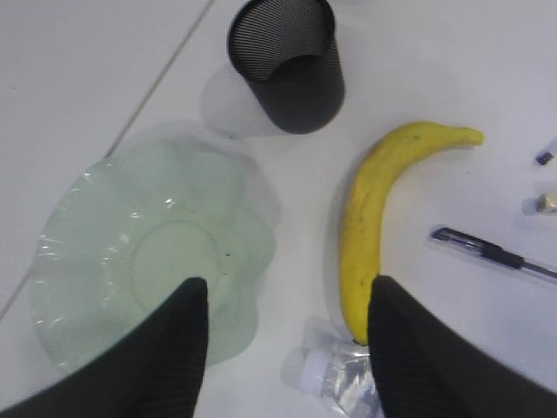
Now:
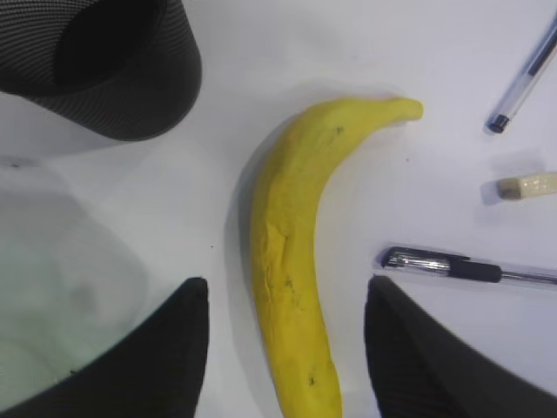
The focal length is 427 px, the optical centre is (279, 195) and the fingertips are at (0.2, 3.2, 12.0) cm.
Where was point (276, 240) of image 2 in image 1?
[360, 194]
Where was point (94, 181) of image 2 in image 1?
[268, 153]
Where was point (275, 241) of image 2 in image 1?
[359, 194]
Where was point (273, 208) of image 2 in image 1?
[363, 175]
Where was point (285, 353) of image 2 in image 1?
[349, 261]
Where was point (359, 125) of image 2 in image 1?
[432, 138]
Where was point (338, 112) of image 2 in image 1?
[418, 128]
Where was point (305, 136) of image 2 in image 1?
[392, 138]
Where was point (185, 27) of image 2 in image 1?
[337, 63]
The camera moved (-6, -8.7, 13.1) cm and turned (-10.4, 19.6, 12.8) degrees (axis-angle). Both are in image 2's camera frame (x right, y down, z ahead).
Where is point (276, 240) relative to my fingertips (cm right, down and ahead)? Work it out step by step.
Same point in image 1: (360, 194)
Lens distortion: small
Corrected for the turn = (360, 194) rotated by (10.4, -19.6, -12.8) degrees = (202, 114)
Shift in y = 114 - 240 = -126 px
Pixels from centre = 114 - 195 = -81 px
Depth = (focal length * move down - pixels from centre * move ahead) / shift = (427 * (-8.7) - (-81) * 13.1) / (-126) = (-3714.9 - (-1061.1)) / (-126) = -2653.8 / (-126) = 21.1 cm
Right of the camera = (x - centre x) * depth / focal length = (276 - 279) * 21.1 / 427 = -0.1 cm
Down from the camera = (y - centre y) * depth / focal length = (240 - 195) * 21.1 / 427 = 2.2 cm
Offset = (right, down, depth) - fingertips = (-0.1, 2.2, 21.1) - (0.2, 3.2, 12.0) = (-0.3, -1.0, 9.1) cm
Would the fingertips close on that exact spot? no
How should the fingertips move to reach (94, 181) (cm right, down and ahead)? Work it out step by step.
Same point in image 1: (268, 153)
Lens distortion: small
Corrected for the turn = (268, 153) rotated by (10.4, -19.6, -12.8) degrees = (92, 87)
Shift in y = 87 - 181 = -94 px
Pixels from centre = 87 - 195 = -108 px
Depth = (focal length * move down - pixels from centre * move ahead) / shift = (427 * (-8.7) - (-108) * 13.1) / (-94) = (-3714.9 - (-1414.8)) / (-94) = -2300.1 / (-94) = 24.5 cm
Right of the camera = (x - centre x) * depth / focal length = (94 - 279) * 24.5 / 427 = -10.6 cm
Down from the camera = (y - centre y) * depth / focal length = (181 - 195) * 24.5 / 427 = -0.8 cm
Offset = (right, down, depth) - fingertips = (-10.6, -0.8, 24.5) - (0.2, 3.2, 12.0) = (-10.8, -4.0, 12.5) cm
Would the fingertips close on that exact spot? no
